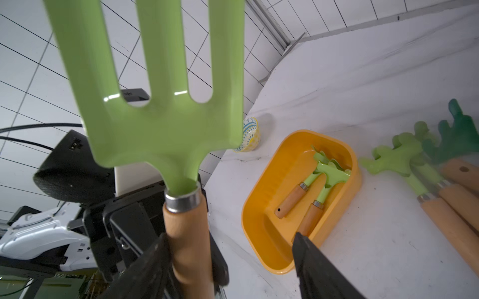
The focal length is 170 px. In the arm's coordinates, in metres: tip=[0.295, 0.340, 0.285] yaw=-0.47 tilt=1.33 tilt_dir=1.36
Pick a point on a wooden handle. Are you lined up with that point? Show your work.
Wooden handle: pixel (185, 225)
Where the gripper would land if it went straight down: (377, 288)
Gap right in the picture: about 0.000 m
Gap up in the picture: about 0.003 m
Picture right, in the arm's axes = (cos(yaw), sin(yaw)) = (cos(-0.47), sin(-0.47)) = (0.892, -0.453)
Picture up, in the arm's axes = (-sin(yaw), cos(yaw)) = (0.453, 0.892)
Move = gap right * picture right + gap up * picture up = 0.000 * (0.892, -0.453) + 0.003 * (0.453, 0.892) = (0.001, 0.003) m
New position = tip + move = (0.295, 0.340) + (0.001, 0.003) = (0.296, 0.343) m
Length of the move = sqrt(0.001^2 + 0.003^2) = 0.003 m
Lined up (within 0.02 m)? 0.003 < 0.02, so yes
